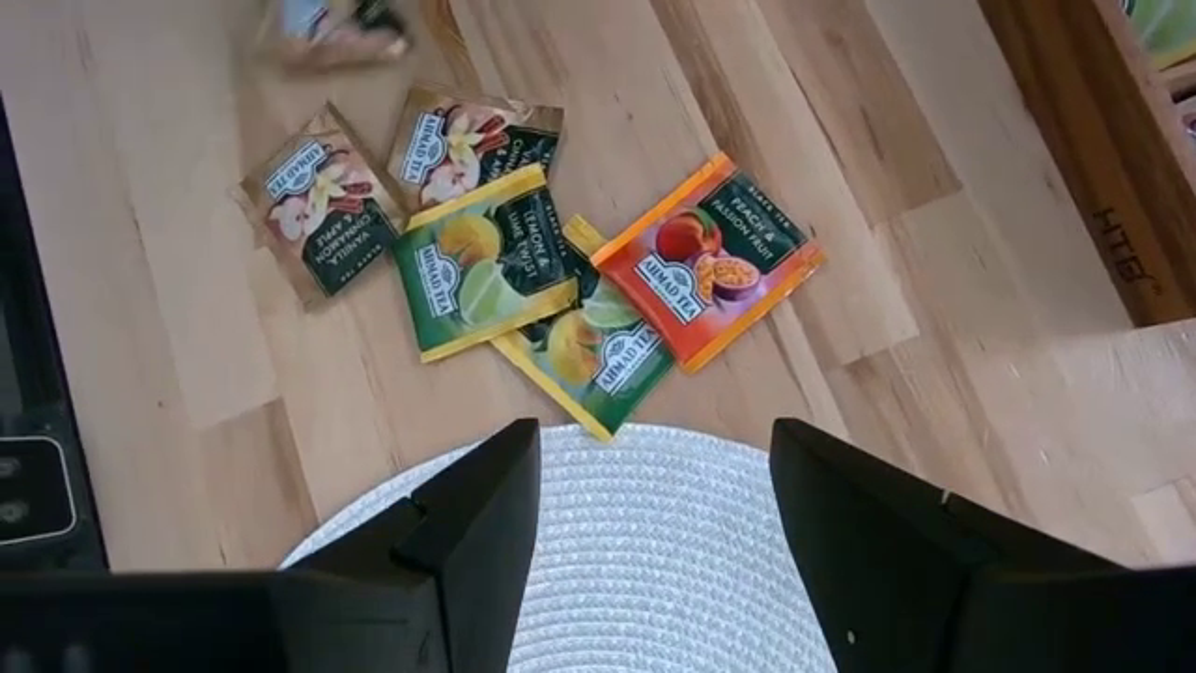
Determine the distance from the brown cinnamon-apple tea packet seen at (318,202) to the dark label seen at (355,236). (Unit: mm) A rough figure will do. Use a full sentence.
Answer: Between the brown cinnamon-apple tea packet seen at (318,202) and the dark label seen at (355,236), the distance is 25 mm.
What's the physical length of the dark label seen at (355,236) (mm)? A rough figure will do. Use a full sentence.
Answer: Lengthwise, the dark label seen at (355,236) comes in at around 42 mm.
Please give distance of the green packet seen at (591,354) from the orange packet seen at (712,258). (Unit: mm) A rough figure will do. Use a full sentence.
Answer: Measured in 3D, the distance from the green packet seen at (591,354) to the orange packet seen at (712,258) is 64 mm.
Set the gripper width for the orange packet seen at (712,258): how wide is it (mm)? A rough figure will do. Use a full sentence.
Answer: A grasp on the orange packet seen at (712,258) requires a jaw opening of about 73 mm.
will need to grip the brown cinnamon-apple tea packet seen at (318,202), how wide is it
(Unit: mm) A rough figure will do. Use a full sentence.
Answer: To grasp the brown cinnamon-apple tea packet seen at (318,202), the gripper must open about 60 mm.
